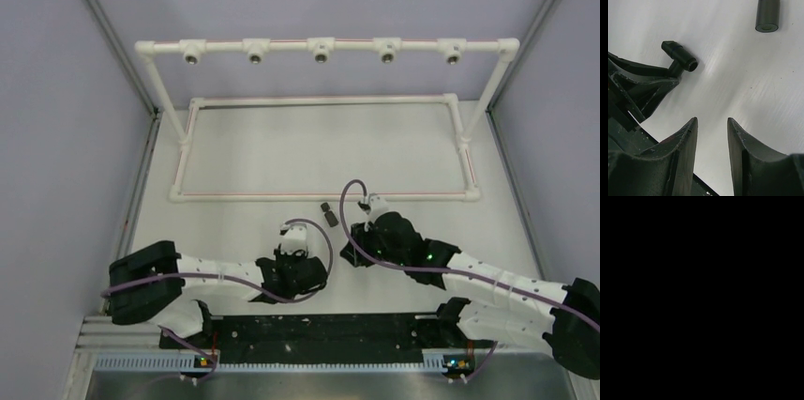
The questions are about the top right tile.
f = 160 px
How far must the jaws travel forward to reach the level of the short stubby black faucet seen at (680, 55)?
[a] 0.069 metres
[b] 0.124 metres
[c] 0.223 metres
b
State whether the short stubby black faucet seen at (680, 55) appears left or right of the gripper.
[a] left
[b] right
a
